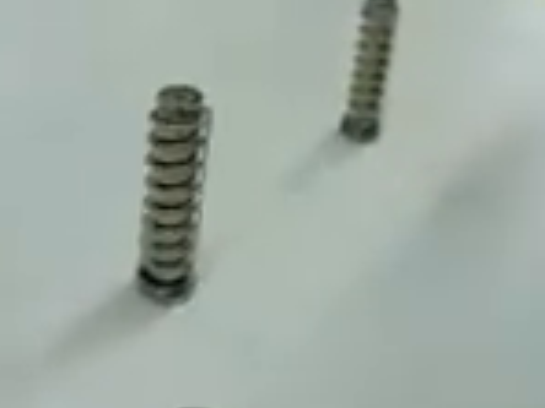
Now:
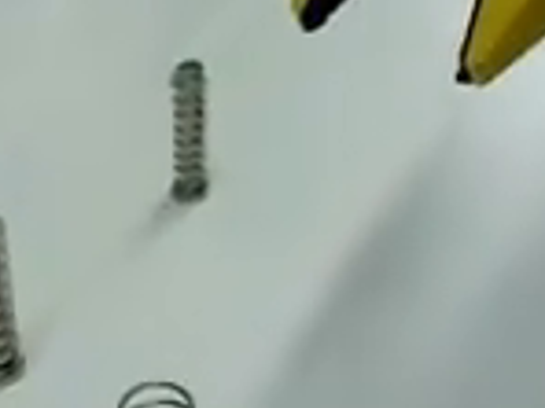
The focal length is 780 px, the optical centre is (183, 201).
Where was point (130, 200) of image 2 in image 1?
[291, 132]
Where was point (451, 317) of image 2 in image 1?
out of view
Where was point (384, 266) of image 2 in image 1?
out of view
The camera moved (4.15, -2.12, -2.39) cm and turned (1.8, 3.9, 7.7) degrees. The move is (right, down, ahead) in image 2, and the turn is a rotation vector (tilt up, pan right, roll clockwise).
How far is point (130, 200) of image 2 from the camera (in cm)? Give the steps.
Match in image 1: (291, 132)
Lens distortion: small
Corrected for the turn = (291, 132) rotated by (-1.8, -3.9, -7.7) degrees = (229, 147)
Shift in x = 229 − 130 = 99 px
Pixels from centre = 229 − 183 = 46 px
Depth = (focal length × move right − pixels from centre × move ahead) ÷ shift = (780 × 4.15 − 46 × (-2.39)) ÷ 99 = (3237 − (-109.94)) ÷ 99 = 3346.94 ÷ 99 = 33.8 cm
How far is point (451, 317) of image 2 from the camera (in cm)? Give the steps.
Match in image 1: out of view, so can't triangulate
Depth ≈ 26.0 cm
